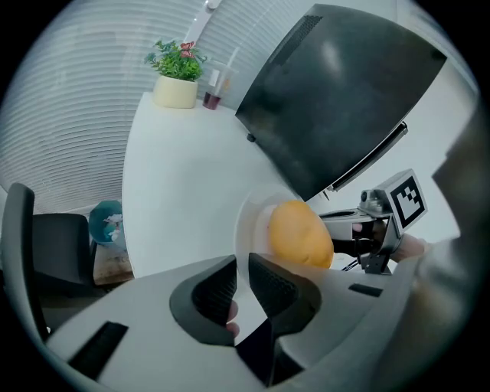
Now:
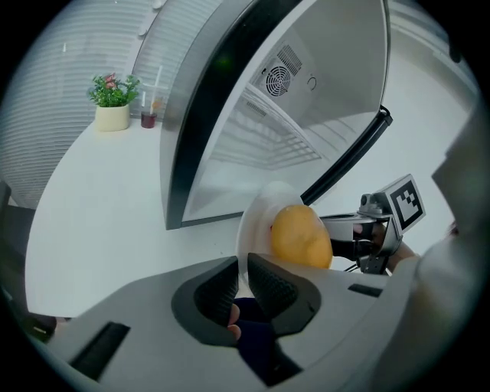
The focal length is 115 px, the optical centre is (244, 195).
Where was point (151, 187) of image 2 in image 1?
[267, 169]
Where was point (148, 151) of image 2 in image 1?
[236, 134]
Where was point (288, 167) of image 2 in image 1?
hidden
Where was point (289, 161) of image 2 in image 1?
hidden
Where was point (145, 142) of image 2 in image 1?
[226, 125]
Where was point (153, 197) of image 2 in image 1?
[274, 178]
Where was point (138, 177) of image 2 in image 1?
[252, 160]
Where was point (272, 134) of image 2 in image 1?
hidden
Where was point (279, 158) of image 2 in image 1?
hidden
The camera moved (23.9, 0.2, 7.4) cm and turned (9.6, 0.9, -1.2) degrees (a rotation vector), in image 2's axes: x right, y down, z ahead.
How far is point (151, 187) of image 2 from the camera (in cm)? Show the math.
Same point in image 1: (267, 169)
Lens distortion: too large to triangulate
Estimated depth ≈ 19.9 cm
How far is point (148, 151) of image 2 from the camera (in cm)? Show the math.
Same point in image 1: (236, 134)
Lens distortion: too large to triangulate
Estimated depth ≈ 25.1 cm
